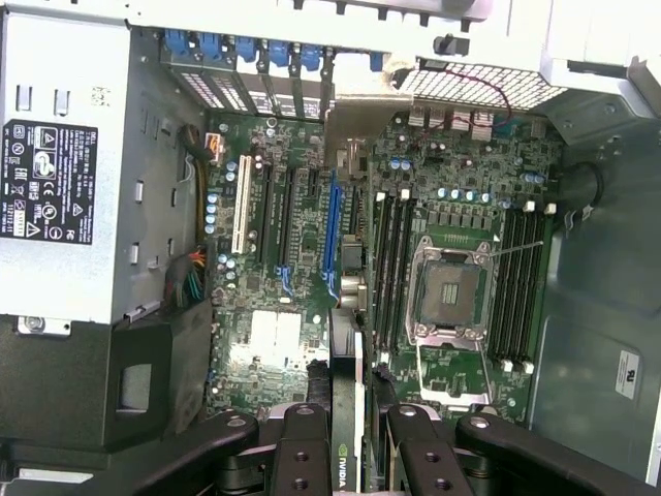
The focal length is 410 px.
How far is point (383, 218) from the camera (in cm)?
36.9
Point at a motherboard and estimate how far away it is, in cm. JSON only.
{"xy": [460, 191], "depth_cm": 37.2}
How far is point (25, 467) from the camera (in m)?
0.24
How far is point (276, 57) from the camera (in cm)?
24.5
